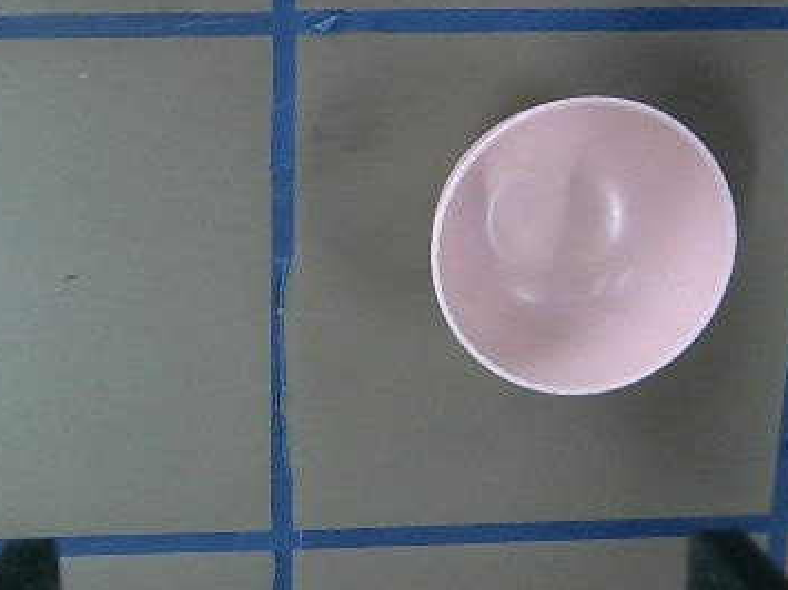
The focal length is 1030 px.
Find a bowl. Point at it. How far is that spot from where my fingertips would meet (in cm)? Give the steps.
Where the fingertips would meet: at (367, 558), depth ~ 16.0 cm
Bowl: at (584, 218), depth ~ 44.7 cm
Forward = object depth - fingertip depth = 44.7 - 16.0 = 28.7 cm
Right of the fingertips ~ 11.6 cm
Down from the fingertips ~ -4.5 cm
Straight-line distance = sqrt(forward**2 + right**2 + down**2) = sqrt(28.7**2 + 11.6**2 + (-4.5)**2) = 31.3 cm
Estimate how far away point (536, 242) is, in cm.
45.0
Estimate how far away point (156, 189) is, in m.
0.44
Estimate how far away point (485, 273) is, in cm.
44.7
